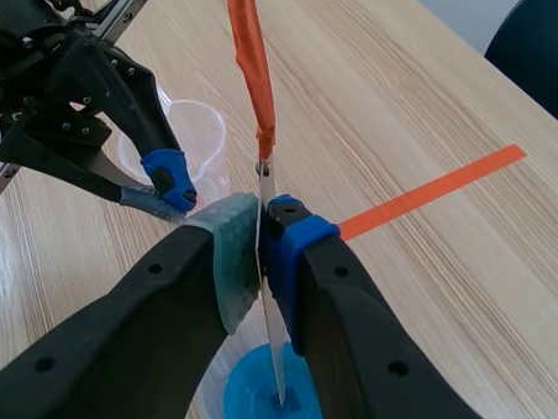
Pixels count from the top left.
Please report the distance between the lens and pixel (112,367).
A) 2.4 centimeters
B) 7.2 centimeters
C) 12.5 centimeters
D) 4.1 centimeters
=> B
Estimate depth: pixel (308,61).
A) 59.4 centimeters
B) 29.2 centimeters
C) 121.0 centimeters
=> A
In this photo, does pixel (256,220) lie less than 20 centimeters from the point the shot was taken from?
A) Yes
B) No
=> A
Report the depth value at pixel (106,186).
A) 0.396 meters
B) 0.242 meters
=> B
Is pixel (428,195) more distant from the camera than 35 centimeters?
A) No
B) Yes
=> B
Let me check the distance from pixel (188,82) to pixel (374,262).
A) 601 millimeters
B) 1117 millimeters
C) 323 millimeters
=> C
